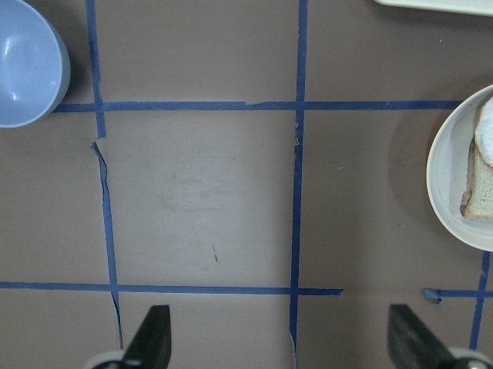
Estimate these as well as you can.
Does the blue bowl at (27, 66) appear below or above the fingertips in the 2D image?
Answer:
Above.
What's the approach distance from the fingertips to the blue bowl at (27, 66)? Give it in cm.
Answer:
27.2 centimetres.
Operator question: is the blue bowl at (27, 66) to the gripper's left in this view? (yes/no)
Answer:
Yes.
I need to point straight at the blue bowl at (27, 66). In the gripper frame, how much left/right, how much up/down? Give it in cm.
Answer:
Left 27.2 centimetres, up 16.7 centimetres.
